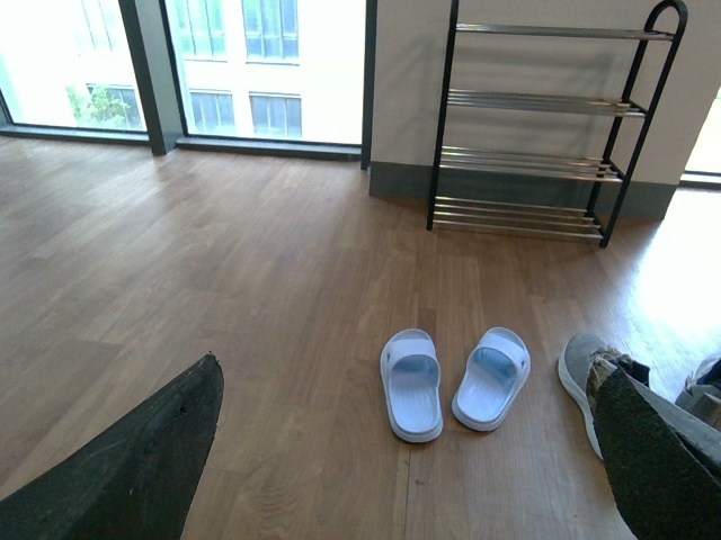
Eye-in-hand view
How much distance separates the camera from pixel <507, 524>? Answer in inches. Close to 22.9 in.
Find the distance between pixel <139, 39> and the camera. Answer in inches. Around 68.1 in.
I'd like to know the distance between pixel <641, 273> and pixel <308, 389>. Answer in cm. 87.5 cm
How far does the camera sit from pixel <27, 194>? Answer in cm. Roughly 151.3 cm from the viewpoint.
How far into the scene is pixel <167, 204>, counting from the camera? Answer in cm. It's 144.4 cm away.
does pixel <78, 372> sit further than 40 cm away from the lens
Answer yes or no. yes
